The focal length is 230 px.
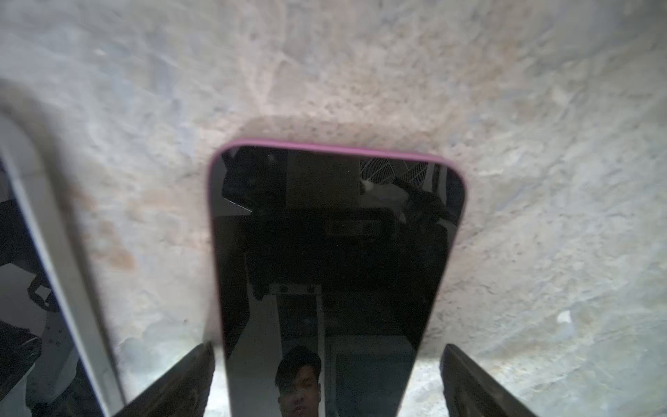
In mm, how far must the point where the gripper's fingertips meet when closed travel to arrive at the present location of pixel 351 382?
22

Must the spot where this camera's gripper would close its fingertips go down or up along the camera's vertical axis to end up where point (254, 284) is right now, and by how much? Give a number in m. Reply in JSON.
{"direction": "up", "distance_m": 0.030}

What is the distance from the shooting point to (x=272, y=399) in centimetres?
10.6

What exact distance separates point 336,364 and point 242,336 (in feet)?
0.134

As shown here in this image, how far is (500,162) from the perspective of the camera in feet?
0.229

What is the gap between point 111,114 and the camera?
0.210 ft

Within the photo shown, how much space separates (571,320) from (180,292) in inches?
5.98

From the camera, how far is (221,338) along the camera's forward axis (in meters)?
0.094

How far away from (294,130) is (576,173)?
86mm

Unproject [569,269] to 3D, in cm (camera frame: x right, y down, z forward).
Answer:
(8.9, 1.5, 8.4)

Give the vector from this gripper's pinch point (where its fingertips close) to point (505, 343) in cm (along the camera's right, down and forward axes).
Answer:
(7.8, -0.4, 0.2)

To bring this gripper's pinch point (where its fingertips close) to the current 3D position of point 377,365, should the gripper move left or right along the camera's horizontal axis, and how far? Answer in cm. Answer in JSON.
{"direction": "right", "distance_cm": 2.5}

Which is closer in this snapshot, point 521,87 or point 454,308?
point 521,87

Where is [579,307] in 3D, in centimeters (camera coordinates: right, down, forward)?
(10.0, 2.9, 9.0)

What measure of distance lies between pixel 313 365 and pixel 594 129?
11.9 centimetres

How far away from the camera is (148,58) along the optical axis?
0.195ft

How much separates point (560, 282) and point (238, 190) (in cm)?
11.8

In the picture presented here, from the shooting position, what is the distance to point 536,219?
0.250 feet

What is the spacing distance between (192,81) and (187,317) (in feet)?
0.250

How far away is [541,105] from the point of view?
6.4 centimetres

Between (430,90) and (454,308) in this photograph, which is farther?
(454,308)

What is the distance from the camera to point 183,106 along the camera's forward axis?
63 mm

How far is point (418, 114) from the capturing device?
65mm

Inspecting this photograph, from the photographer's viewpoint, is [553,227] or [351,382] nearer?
[553,227]

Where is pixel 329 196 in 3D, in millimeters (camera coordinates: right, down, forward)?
(3, -8, 73)
